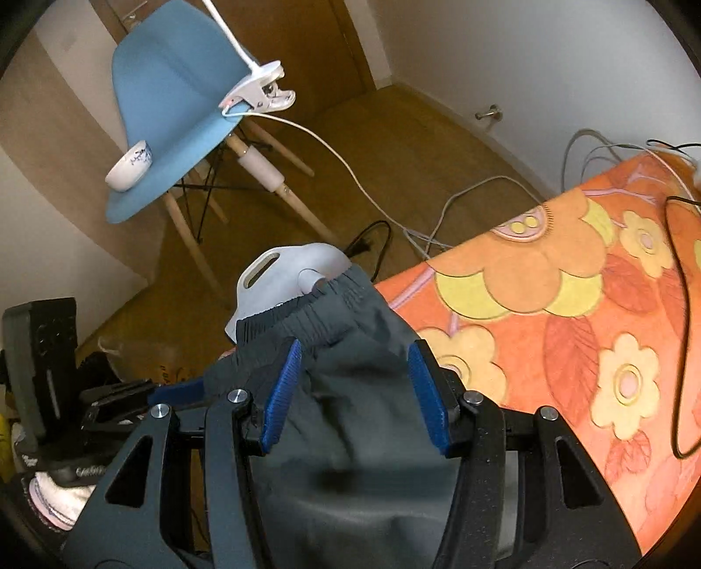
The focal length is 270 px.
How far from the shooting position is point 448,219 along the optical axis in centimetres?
55.9

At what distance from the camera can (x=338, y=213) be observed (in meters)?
0.689

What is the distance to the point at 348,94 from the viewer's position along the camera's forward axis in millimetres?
1076

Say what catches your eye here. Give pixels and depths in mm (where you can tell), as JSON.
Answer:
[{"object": "small bowl", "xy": [129, 166]}, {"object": "clip lamp", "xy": [259, 96], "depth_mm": 295}, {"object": "blue chair", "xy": [175, 100]}, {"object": "waistband", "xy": [307, 315]}, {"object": "pants", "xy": [351, 437]}]

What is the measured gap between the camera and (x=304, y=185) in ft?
2.600

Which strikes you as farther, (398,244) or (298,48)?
(298,48)

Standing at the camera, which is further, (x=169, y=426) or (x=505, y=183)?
(x=505, y=183)

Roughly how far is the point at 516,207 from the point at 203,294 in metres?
0.900

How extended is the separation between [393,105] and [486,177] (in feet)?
1.747

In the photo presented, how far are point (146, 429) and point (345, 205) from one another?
0.687 meters

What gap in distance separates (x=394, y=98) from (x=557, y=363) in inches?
43.66

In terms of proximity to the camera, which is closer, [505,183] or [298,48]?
[505,183]

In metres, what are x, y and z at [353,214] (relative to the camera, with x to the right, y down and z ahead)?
(0.006, -0.159, 0.671)

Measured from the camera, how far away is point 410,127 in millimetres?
770

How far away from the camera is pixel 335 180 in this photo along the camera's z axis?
2.493ft

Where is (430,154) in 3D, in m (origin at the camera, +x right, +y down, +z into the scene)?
(0.218, -0.345, 0.680)

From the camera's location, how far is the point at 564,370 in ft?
0.334

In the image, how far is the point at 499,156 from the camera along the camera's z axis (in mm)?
586
